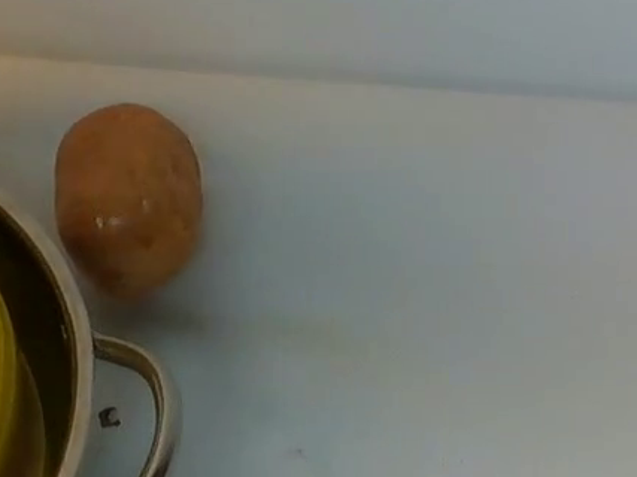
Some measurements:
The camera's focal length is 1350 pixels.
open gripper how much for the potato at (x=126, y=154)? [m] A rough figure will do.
0.06 meters

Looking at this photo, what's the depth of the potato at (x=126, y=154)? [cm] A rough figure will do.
55 centimeters

